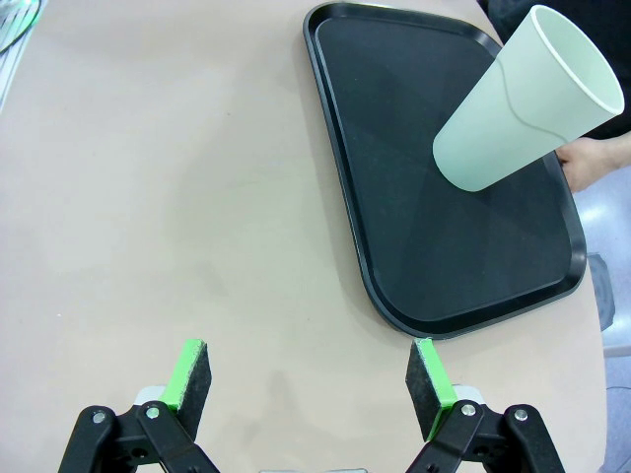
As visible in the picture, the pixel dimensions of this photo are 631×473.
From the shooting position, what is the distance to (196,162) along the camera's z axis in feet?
0.86

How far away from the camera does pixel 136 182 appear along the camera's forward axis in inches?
9.82

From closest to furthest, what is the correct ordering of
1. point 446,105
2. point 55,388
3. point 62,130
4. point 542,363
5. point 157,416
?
point 157,416 < point 55,388 < point 62,130 < point 542,363 < point 446,105

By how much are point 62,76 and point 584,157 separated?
2.140 ft

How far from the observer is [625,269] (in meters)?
1.50

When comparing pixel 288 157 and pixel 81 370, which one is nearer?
pixel 81 370

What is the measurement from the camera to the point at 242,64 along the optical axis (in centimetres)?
29.5

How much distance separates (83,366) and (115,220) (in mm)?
112

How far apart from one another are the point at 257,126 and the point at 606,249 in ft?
6.71

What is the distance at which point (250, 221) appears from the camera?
259 millimetres

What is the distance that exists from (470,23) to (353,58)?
0.23 metres

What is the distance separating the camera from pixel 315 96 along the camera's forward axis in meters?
0.30

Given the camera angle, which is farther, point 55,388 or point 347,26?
point 347,26

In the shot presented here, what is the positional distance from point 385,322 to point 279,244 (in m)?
0.10

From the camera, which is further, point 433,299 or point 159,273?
point 433,299

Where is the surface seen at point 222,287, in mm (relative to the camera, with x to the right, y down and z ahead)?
(-67, 30, 243)

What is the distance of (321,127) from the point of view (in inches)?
11.51

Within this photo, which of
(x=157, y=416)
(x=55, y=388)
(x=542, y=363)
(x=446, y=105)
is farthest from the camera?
(x=446, y=105)

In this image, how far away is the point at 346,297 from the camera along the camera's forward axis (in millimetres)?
259

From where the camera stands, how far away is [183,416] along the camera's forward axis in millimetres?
91

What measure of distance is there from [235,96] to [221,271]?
153mm

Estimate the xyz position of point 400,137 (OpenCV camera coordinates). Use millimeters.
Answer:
(74, -95, 300)

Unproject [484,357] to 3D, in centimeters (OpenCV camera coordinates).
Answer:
(14.0, 9.3, 26.5)
